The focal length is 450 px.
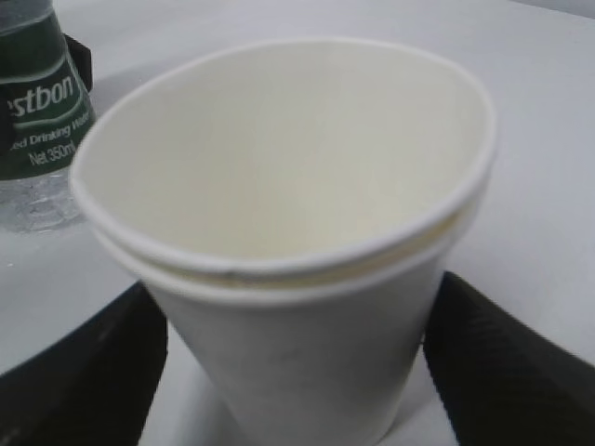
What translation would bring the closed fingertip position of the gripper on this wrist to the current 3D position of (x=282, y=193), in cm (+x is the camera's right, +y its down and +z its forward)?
(-0.4, -2.9, 0.7)

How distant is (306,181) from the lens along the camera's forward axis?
12.7cm

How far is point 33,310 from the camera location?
17.0cm

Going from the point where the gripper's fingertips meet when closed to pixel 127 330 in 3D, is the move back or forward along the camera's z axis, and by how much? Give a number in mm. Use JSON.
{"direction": "back", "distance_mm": 27}

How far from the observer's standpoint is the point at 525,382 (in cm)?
7.5

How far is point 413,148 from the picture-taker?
0.110 metres

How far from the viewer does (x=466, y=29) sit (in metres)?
0.348

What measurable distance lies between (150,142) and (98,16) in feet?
1.404

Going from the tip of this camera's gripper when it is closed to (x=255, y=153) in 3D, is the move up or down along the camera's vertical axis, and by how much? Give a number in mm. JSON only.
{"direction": "up", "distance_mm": 39}

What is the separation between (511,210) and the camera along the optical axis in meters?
0.191

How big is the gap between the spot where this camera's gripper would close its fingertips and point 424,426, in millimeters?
50

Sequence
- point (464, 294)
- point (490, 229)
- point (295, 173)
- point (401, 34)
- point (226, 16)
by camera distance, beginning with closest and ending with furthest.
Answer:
point (464, 294), point (295, 173), point (490, 229), point (401, 34), point (226, 16)

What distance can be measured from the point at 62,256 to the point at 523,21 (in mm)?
352

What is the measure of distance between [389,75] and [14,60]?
13.9 centimetres

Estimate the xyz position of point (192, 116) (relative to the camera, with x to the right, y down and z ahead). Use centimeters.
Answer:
(-2.5, -2.1, 10.7)

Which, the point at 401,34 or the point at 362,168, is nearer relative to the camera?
the point at 362,168

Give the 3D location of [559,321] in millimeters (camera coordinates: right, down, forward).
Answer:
(84, 37, 149)

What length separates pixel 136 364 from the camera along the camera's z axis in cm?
9.9

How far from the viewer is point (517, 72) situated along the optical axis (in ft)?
0.942

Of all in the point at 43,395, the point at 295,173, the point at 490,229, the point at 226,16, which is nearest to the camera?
the point at 43,395

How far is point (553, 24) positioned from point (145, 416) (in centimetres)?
37.4

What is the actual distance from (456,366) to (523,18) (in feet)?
1.125

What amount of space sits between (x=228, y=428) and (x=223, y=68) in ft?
0.323

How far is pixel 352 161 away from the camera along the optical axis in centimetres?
12.1

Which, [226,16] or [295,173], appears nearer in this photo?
[295,173]

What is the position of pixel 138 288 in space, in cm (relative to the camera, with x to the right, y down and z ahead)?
(-3.8, 1.9, 10.7)

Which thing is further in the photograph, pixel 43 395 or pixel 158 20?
pixel 158 20
